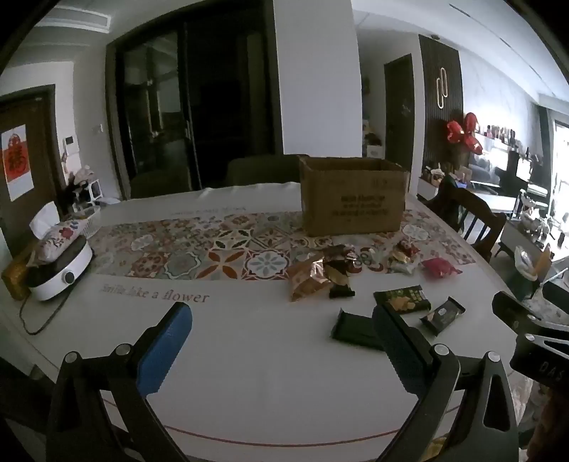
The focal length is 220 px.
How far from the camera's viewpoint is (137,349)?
6.1 cm

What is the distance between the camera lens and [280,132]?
142.8cm

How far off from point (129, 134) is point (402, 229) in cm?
217.5

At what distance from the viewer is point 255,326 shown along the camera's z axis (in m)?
0.29

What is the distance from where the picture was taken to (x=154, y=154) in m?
1.62

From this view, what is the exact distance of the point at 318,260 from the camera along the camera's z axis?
13.81 inches

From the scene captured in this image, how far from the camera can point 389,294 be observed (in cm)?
30.4

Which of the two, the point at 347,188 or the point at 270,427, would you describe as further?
the point at 347,188

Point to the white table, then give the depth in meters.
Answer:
(249, 355), 0.247 meters

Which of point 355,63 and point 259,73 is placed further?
point 259,73

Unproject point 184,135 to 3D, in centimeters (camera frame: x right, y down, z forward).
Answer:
(-80.8, -88.2, 153.4)

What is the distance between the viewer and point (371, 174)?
0.41 m

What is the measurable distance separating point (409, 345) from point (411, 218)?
23.18 inches

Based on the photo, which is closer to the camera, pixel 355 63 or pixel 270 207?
pixel 270 207

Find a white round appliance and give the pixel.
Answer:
(60, 270)

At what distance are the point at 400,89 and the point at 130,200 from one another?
11.554ft

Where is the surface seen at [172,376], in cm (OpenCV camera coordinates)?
(-13.9, 17.1, 21.3)

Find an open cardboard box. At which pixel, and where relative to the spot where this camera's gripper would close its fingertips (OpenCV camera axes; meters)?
(352, 195), offset (0.146, -0.131, 0.301)

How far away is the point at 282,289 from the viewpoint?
1.152 ft

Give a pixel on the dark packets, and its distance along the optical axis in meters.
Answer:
(402, 300), 0.287 meters

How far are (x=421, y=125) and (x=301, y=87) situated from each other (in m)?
1.77
